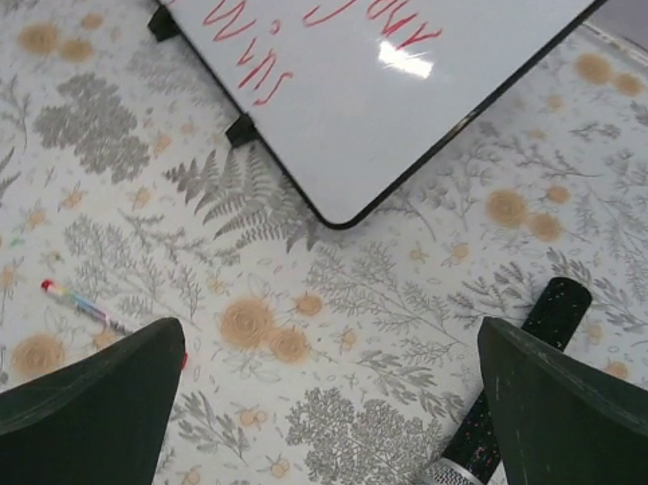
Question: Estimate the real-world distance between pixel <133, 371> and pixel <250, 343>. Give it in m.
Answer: 0.337 m.

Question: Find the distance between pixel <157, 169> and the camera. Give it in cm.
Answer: 49.7 cm.

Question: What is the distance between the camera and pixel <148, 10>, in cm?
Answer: 56.3 cm.

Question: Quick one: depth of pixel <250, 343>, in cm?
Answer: 44.4 cm.

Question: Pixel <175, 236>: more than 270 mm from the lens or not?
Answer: Yep.

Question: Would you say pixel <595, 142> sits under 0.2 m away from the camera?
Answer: Nope.

